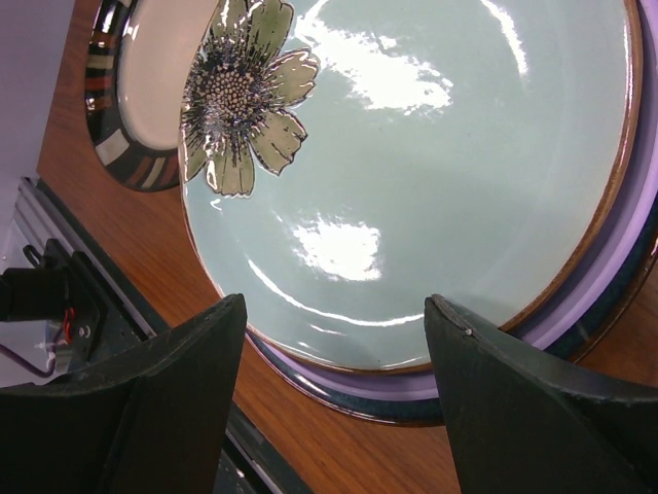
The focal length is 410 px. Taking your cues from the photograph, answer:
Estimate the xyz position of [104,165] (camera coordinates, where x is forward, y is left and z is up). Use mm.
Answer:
(318, 185, 70)

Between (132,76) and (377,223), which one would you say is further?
(132,76)

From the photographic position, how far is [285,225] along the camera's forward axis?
0.193 meters

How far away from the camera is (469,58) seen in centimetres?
14.6

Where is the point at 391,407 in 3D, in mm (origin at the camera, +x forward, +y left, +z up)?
(156, -21, -59)

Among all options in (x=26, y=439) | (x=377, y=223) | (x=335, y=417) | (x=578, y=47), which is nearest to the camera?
(x=26, y=439)

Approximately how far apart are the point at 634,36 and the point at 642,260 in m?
0.063

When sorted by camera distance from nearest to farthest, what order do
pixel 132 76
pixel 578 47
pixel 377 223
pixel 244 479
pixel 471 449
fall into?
pixel 471 449 < pixel 578 47 < pixel 377 223 < pixel 244 479 < pixel 132 76

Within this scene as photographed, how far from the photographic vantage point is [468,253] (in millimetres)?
144

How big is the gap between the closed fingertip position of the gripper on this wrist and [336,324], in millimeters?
26

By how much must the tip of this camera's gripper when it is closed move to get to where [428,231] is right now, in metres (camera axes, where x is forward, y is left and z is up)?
(0.005, -0.036, 0.026)

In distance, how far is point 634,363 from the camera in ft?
0.531

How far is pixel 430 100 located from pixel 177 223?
289 millimetres

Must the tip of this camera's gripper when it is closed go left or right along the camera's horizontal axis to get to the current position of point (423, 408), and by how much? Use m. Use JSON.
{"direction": "right", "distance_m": 0.033}

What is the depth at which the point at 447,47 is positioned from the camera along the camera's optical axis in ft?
0.495

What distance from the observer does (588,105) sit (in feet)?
0.393

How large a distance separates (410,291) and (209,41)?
159 millimetres

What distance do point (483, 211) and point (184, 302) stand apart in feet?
0.967

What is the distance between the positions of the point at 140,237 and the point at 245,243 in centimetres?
26.8

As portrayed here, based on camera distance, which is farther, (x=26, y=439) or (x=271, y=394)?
(x=271, y=394)

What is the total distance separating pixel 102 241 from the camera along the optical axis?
1.558ft

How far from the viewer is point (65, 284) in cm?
48.1

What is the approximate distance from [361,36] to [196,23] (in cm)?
18.6

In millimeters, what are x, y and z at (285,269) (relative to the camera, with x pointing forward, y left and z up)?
(191, 24, -7)

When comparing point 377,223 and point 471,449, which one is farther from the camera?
point 377,223

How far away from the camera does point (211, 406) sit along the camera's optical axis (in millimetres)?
110

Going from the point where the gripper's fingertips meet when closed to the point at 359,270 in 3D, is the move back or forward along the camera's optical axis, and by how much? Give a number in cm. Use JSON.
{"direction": "forward", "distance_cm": 2.1}
